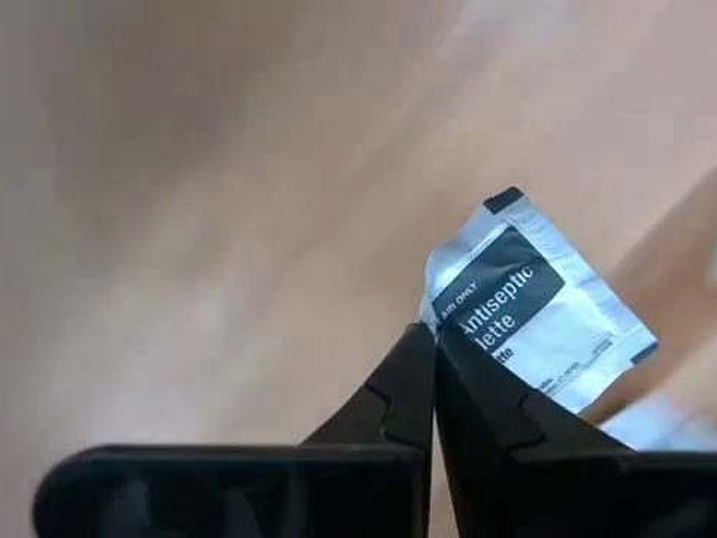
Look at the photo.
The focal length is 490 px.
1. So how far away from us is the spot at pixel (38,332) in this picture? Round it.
0.12 m
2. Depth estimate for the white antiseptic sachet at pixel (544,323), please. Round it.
0.12 m
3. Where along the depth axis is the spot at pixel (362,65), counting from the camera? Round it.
0.10 m
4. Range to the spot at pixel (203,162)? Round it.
0.11 m
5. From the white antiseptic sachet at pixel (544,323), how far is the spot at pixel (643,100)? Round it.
0.06 m
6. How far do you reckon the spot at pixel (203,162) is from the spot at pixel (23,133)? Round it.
0.04 m
